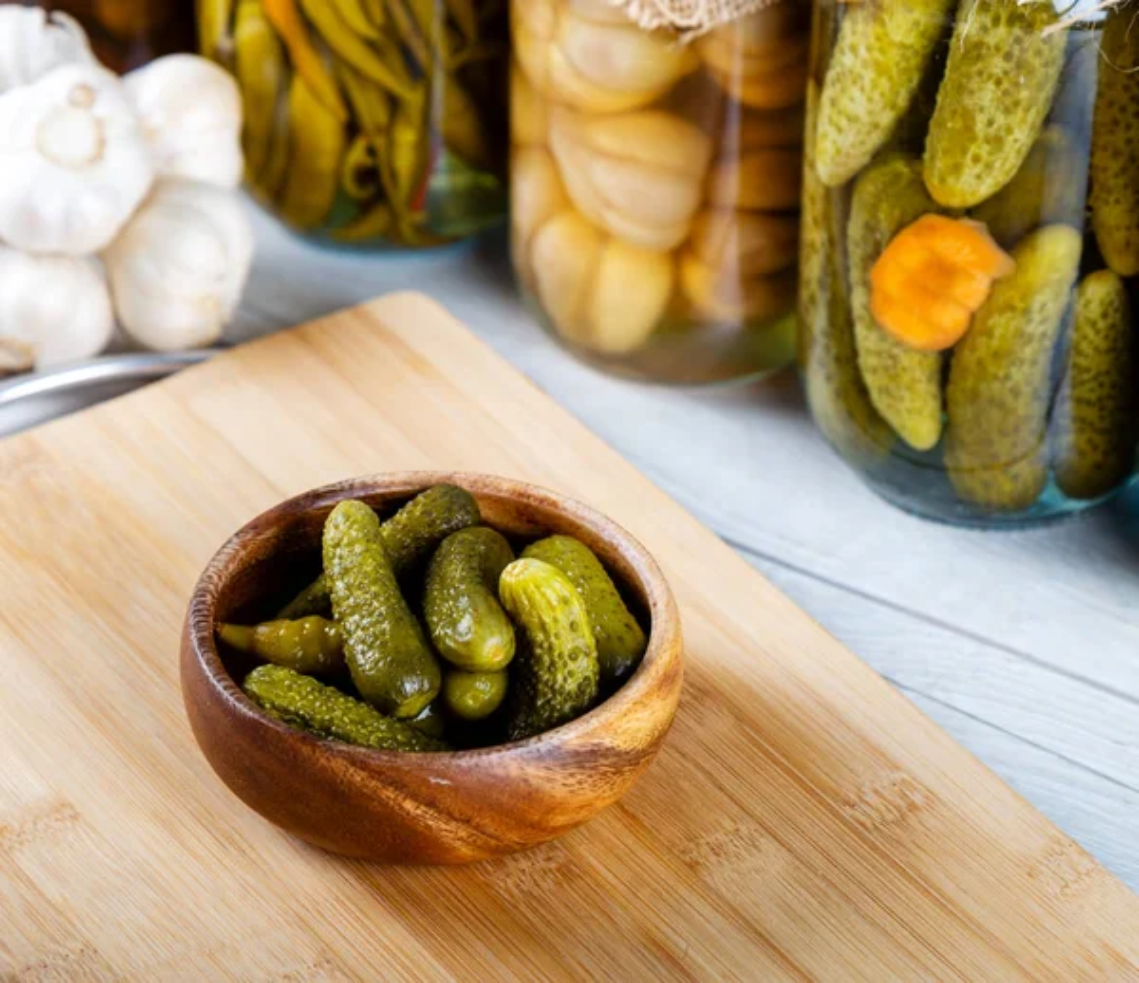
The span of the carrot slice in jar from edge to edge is 4 centimetres.
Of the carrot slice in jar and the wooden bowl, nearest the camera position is the wooden bowl.
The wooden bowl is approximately 11 centimetres in width.
